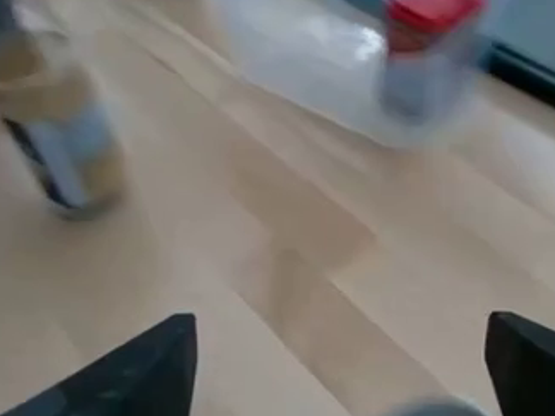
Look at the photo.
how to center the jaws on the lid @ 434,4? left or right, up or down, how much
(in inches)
right 3.1 in and up 3.0 in

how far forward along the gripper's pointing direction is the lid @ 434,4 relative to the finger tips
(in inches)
about 12.5 in

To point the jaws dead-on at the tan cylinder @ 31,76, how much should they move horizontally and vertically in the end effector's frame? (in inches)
left 6.6 in and up 1.3 in

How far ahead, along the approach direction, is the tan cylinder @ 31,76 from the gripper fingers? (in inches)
about 9.6 in

